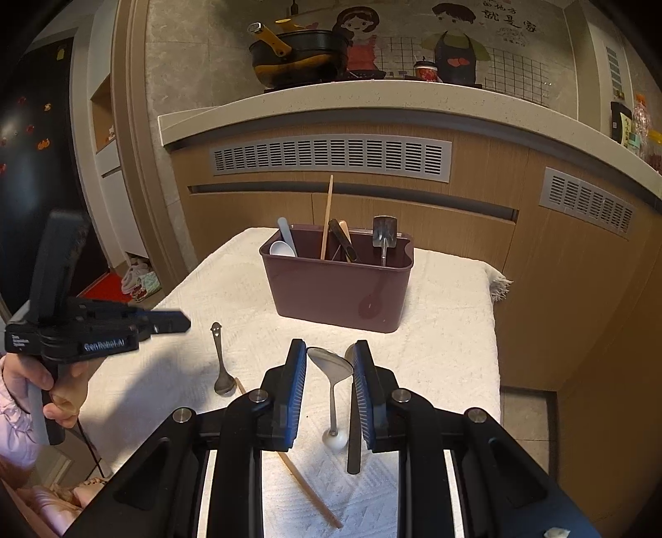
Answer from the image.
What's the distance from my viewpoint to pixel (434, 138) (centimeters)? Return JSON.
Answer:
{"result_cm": 38.0}
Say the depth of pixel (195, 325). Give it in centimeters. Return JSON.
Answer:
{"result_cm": 35.9}
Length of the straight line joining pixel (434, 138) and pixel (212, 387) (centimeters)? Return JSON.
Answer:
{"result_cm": 52.4}
